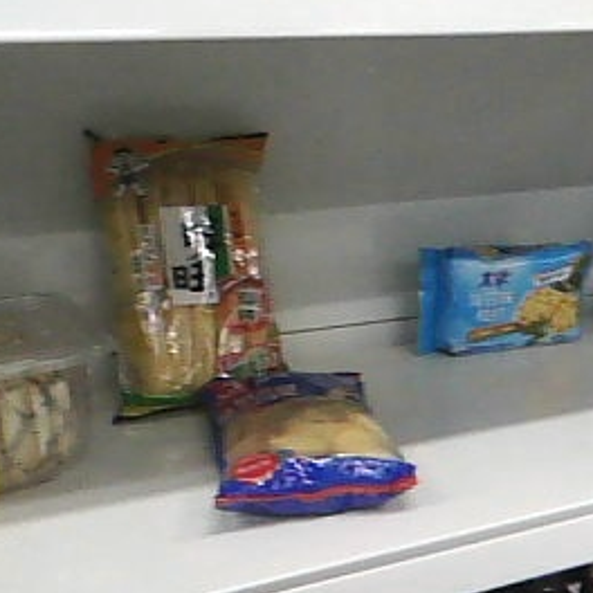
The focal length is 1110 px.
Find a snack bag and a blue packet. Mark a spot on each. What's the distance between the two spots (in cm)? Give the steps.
Snack bag: at (176, 196), depth ≈ 78.8 cm
Blue packet: at (490, 297), depth ≈ 89.6 cm
Offset across the image ≈ 23.4 cm
Depth offset = 89.6 - 78.8 = 10.8 cm
Distance = sqrt(offset across the image^2 + depth offset^2) = sqrt(23.4^2 + 10.8^2) = 25.8 cm
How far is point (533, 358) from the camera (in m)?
0.91
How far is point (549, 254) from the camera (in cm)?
90.8
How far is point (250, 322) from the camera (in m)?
0.81
